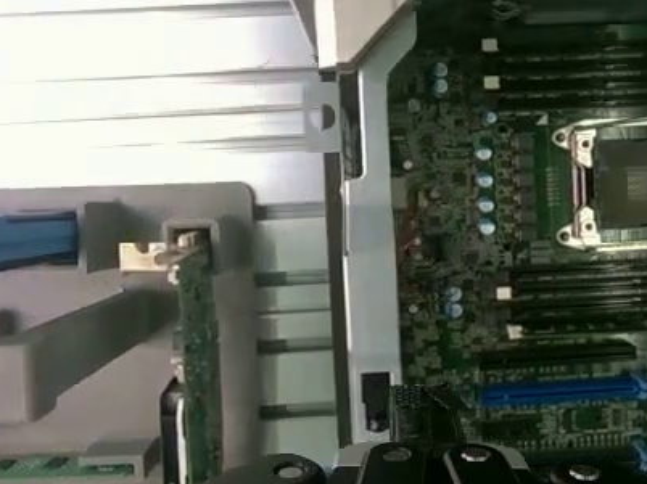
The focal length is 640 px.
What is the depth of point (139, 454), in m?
0.348
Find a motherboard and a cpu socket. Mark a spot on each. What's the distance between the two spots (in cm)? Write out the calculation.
Motherboard: pixel (638, 227), depth: about 36.1 cm
Cpu socket: pixel (641, 171), depth: about 35.9 cm
Gap in the image plane: about 3.2 cm
Depth gap = 36.1 - 35.9 = 0.2 cm
Total distance = sqrt(gap in the image plane^2 + depth gap^2) = sqrt(3.2^2 + 0.2^2) = 3.2 cm
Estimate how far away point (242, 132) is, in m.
0.374
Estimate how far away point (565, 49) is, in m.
0.355
